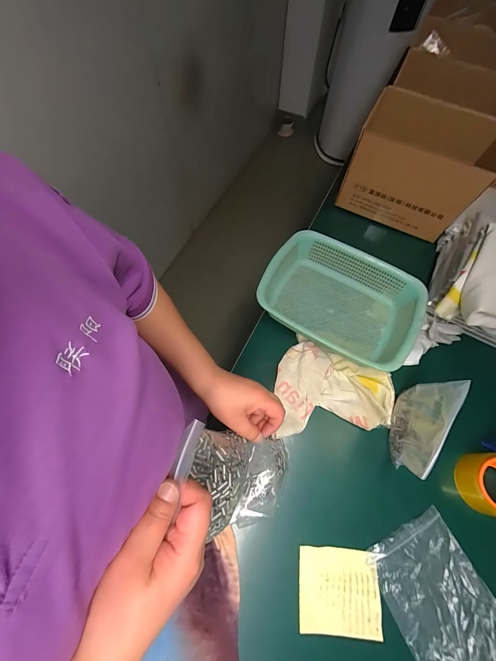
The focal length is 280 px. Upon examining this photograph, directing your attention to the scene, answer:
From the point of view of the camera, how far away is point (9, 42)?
1.245m

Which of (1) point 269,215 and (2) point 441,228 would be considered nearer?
(2) point 441,228

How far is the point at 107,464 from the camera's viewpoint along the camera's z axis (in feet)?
0.569

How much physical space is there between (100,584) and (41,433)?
119 mm

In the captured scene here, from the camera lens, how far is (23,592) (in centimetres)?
14.4

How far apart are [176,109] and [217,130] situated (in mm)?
215

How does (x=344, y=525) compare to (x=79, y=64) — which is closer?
(x=344, y=525)

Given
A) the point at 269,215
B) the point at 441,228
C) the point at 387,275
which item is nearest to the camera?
the point at 387,275

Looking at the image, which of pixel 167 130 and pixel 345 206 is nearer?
pixel 345 206

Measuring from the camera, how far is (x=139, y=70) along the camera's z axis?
127.1cm

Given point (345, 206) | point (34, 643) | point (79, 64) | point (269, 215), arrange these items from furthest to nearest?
point (269, 215), point (79, 64), point (345, 206), point (34, 643)

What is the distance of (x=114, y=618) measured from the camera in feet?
0.587

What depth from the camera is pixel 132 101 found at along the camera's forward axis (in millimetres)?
1408

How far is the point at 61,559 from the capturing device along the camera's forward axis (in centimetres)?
15.7

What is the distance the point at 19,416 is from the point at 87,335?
0.058 meters

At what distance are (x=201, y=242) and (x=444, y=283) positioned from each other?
1878 millimetres

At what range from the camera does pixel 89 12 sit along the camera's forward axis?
113.4 cm

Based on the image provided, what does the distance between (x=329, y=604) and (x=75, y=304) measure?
532 mm

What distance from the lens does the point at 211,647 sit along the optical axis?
39.2 centimetres

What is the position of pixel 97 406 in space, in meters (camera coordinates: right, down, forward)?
(-0.094, 0.048, 0.174)

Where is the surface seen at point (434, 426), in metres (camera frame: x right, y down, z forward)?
(0.267, 0.137, 0.398)

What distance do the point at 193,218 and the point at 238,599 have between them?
1.983m

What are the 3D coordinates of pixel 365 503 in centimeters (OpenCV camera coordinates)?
(19.7, 29.2, 46.9)
